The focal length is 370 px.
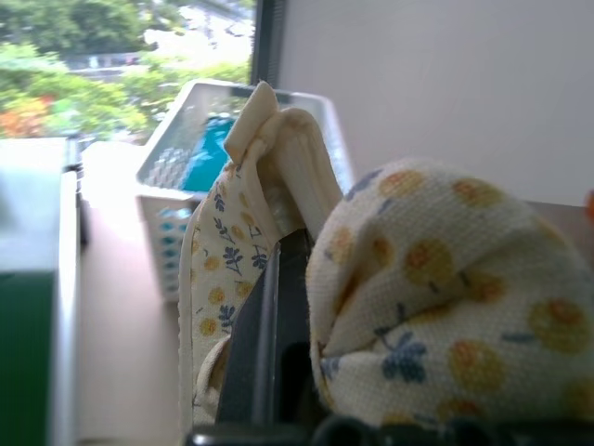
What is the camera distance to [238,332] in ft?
0.226

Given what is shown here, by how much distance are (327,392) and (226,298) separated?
0.065m

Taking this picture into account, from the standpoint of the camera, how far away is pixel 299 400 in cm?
6.1

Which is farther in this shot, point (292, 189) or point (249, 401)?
point (292, 189)

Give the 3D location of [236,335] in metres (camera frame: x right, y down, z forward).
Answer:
(-0.012, 0.021, 0.069)

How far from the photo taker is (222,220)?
0.388 feet

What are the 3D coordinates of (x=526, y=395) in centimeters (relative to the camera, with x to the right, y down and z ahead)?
(3.1, 2.3, 4.8)

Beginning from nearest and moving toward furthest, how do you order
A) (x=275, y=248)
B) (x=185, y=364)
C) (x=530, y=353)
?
(x=530, y=353) → (x=275, y=248) → (x=185, y=364)

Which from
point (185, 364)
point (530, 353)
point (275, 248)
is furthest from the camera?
point (185, 364)

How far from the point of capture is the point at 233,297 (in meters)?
0.119

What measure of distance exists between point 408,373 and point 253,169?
0.218 ft

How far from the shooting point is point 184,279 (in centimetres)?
13.0

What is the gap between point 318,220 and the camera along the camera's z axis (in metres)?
0.098

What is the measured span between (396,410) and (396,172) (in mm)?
38

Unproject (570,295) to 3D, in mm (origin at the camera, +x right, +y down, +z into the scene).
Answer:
(37, 10, 50)

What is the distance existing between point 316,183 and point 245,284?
0.136 ft

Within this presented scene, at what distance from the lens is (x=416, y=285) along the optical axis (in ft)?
0.186

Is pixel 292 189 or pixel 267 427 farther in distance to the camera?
pixel 292 189

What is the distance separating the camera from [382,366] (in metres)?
0.056

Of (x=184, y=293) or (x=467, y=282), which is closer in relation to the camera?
(x=467, y=282)

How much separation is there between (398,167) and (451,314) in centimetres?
2.5

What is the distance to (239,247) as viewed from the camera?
0.118 m

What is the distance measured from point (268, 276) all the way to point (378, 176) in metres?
0.032
